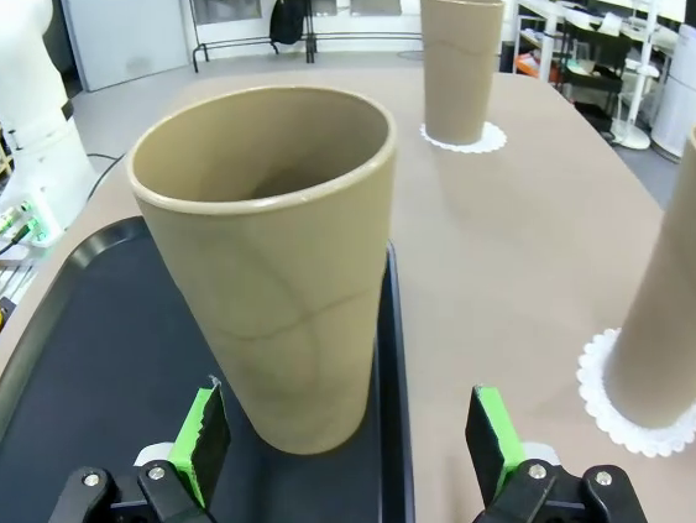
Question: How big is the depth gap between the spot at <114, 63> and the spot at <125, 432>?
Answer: 3186 millimetres.

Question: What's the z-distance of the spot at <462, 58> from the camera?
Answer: 389 millimetres.

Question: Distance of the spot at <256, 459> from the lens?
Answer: 212 millimetres.

